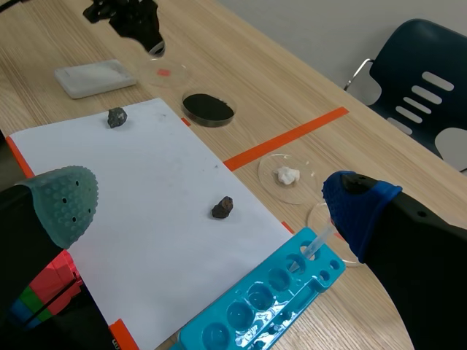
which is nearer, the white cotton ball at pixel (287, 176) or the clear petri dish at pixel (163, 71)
white cotton ball
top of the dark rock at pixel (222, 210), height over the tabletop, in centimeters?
2.4
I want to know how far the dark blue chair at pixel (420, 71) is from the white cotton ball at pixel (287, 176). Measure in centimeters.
92.4
